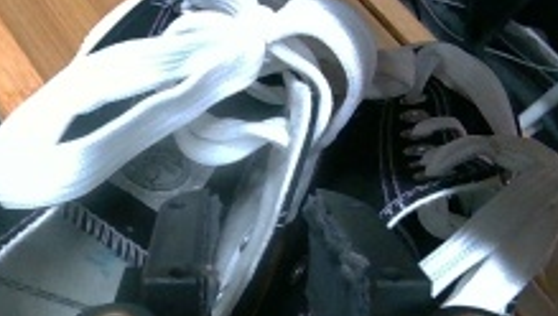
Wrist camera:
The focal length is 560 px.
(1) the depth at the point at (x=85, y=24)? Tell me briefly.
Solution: 24 cm, roughly.
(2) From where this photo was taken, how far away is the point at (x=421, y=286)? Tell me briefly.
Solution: Close to 8 cm.
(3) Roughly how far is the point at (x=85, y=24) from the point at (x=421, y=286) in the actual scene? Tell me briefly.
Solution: About 20 cm, straight-line.
